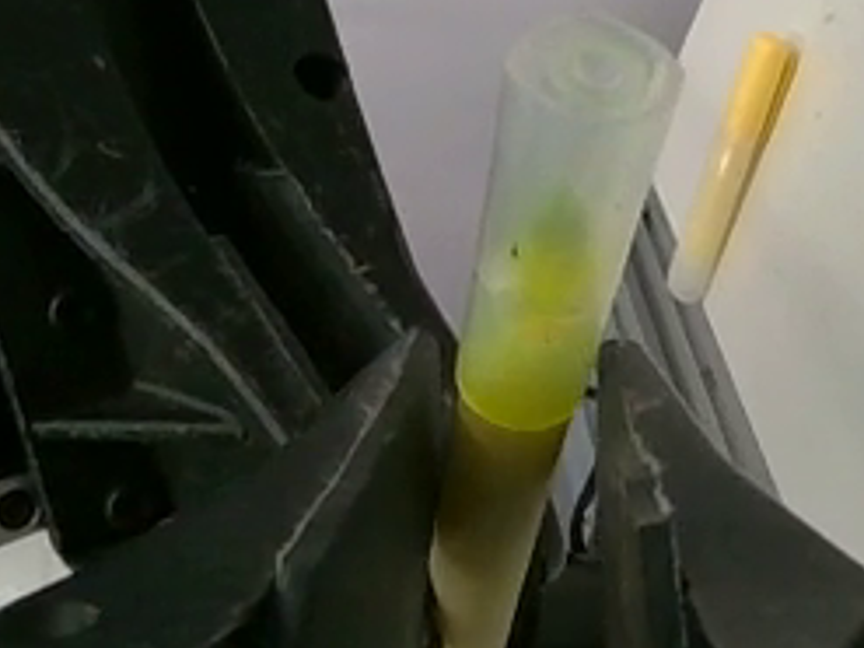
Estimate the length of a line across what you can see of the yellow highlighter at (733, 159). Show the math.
Physical size ≈ 12.2 cm
Endpoints: (682, 298), (780, 36)
Apparent size = sqrt((780 - 682)^2 + (298 - 36)^2) = 280 px
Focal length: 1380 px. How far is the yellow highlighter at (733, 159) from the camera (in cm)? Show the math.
Distance = focal length * physical size / apparent size = 1380 * 12.2 / 280 = 60.1 cm
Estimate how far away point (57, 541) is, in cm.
19.9
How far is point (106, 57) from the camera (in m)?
0.187
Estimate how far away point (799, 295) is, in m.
0.508
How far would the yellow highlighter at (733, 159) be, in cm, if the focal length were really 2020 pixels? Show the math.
Distance = focal length * physical size / apparent size = 2020 * 12.2 / 280 = 88.0 cm
